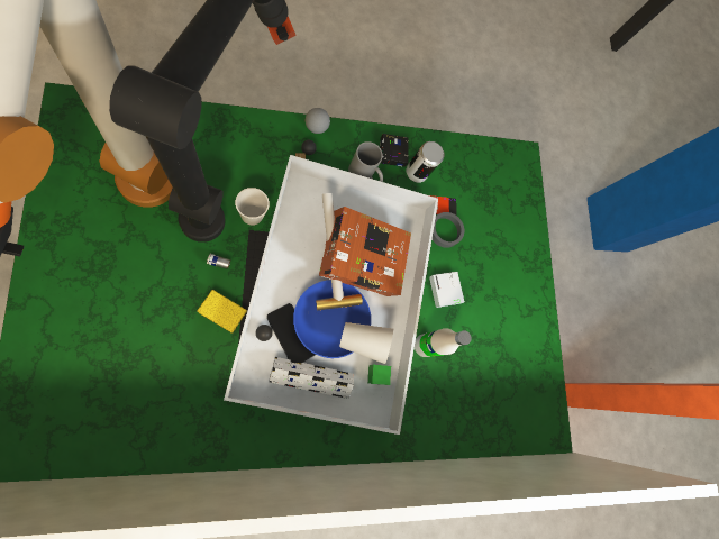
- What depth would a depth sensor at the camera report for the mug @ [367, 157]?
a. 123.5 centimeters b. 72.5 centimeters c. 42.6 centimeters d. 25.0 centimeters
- a.
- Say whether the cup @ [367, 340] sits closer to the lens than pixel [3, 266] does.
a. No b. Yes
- b.
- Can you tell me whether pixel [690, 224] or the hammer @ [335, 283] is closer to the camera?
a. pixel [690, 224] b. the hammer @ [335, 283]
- b.
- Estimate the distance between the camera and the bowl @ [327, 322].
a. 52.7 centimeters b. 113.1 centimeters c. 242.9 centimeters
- b.
